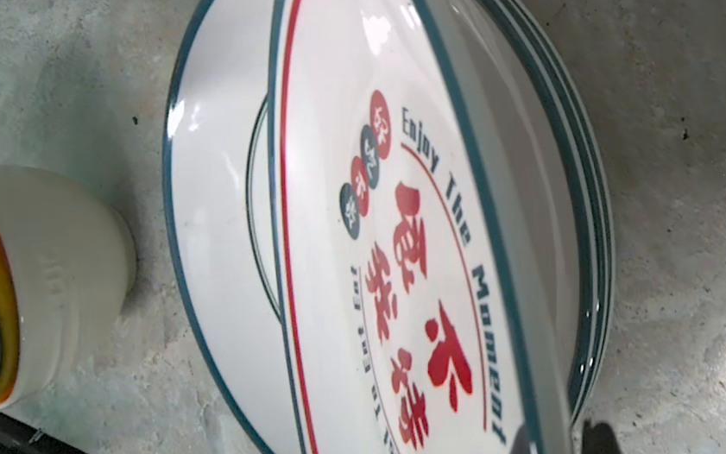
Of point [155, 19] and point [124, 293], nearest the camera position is point [155, 19].
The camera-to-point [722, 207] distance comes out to 15.0 cm.
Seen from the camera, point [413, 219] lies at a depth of 15.2 cm.
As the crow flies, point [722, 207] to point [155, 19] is 29.7 cm.
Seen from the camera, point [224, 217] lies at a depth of 27.5 cm.
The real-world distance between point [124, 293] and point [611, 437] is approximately 34.3 cm.
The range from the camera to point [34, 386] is 36.4 cm.
